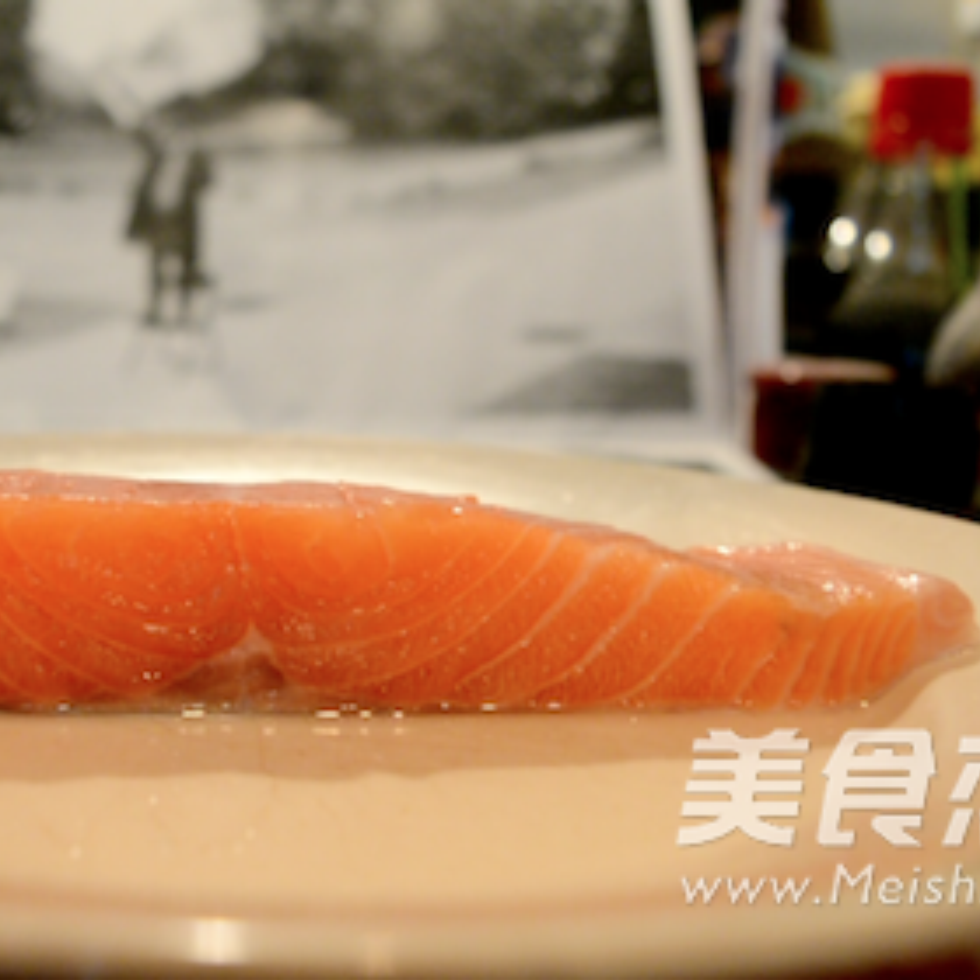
In this image, is the red bottle cap at [922, 110] narrower than 1.2cm? Reply YES or NO. -> NO
